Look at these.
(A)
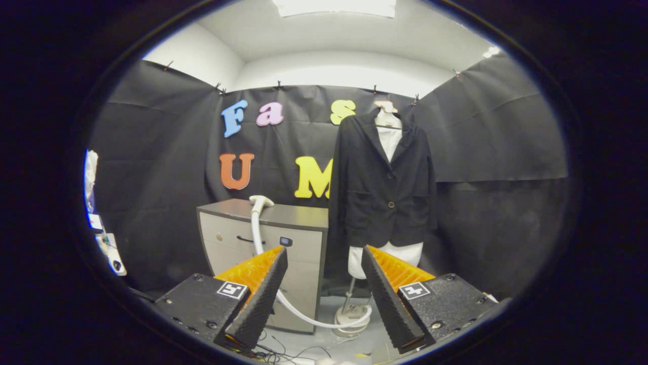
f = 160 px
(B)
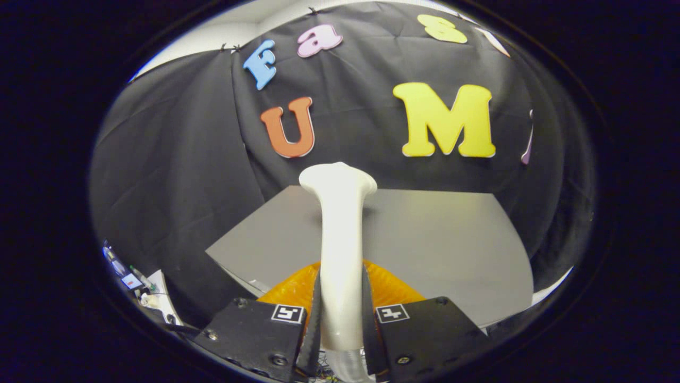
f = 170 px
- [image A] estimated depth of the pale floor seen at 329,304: 37 inches.
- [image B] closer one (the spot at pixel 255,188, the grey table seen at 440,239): The grey table seen at 440,239.
